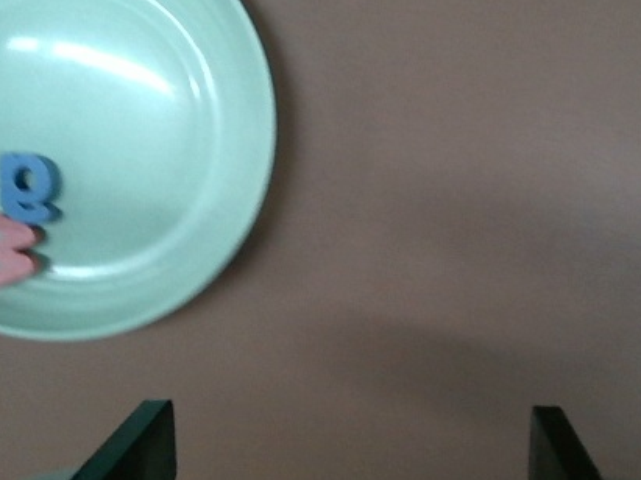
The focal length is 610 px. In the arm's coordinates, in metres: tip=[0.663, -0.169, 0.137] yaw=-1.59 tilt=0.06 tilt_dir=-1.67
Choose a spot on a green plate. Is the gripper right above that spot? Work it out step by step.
Green plate: at (63, 28)
Spot straight below the gripper: (355, 303)
Error right in the picture ≈ -0.132 m
Error up in the picture ≈ 0.135 m
Picture right, in the arm's axes = (cos(yaw), sin(yaw)) = (cos(-1.59), sin(-1.59)) = (-0.019, -1.000)
Picture up, in the arm's axes = (-sin(yaw), cos(yaw)) = (1.000, -0.019)
Move = error right × picture right + error up × picture up = -0.132 × (-0.019, -1.000) + 0.135 × (1.000, -0.019) = (0.138, 0.129) m
New position = tip + move = (0.663, -0.169) + (0.138, 0.129) = (0.801, -0.040) m
Distance to move = √(0.138² + 0.129²) = 0.189 m
Lined up (within 0.02 m)? 0.189 ≥ 0.02, so no
